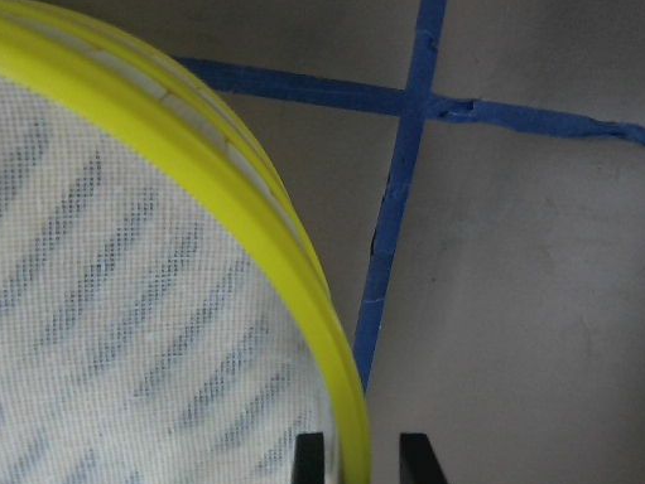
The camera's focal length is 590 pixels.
Camera distance of the point at (386, 327)? 259 mm.
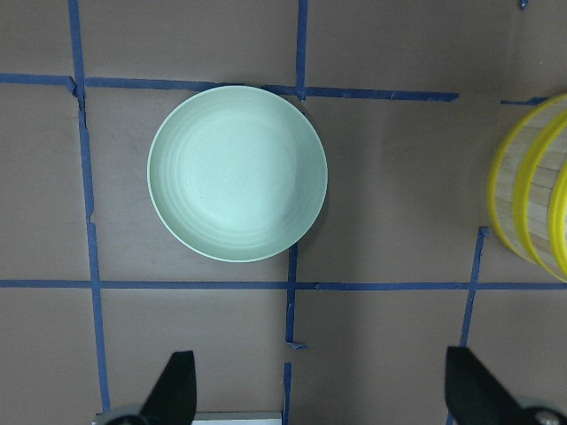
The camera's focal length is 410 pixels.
Camera distance of the point at (415, 42)? 458 mm.
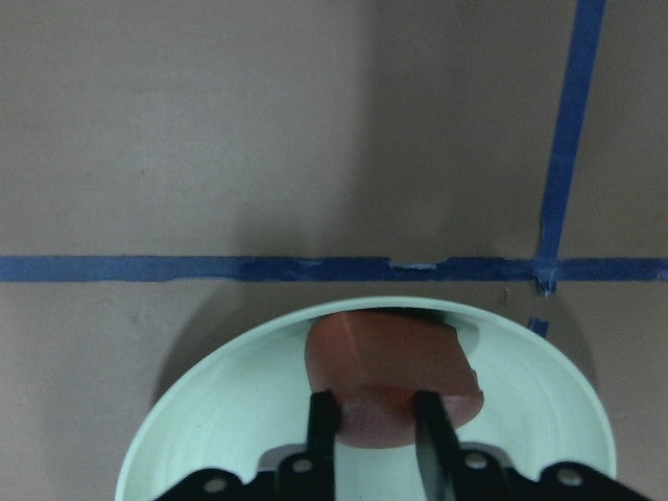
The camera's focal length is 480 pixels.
Camera distance of the point at (394, 94)? 163 mm.
